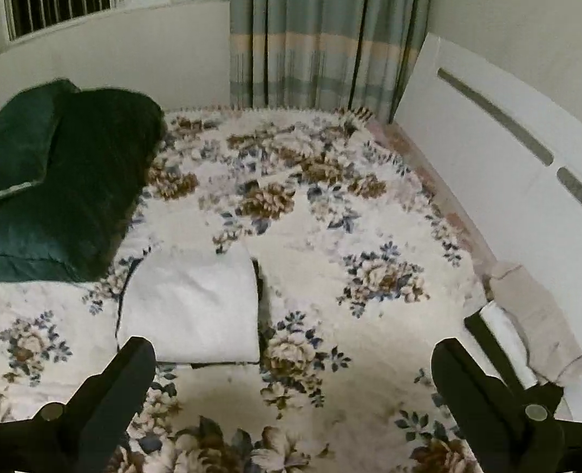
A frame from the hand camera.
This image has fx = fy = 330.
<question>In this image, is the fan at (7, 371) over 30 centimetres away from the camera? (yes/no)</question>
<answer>not found</answer>
<question>If I'm looking through this camera, how far away is pixel (56, 336), in centimetres? A rough figure will do. Just the number.</question>
<answer>58</answer>
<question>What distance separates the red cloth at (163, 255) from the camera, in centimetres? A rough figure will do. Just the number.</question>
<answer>red cloth not visible</answer>
<question>Locate a white headboard with one point.</question>
<answer>(566, 202)</answer>
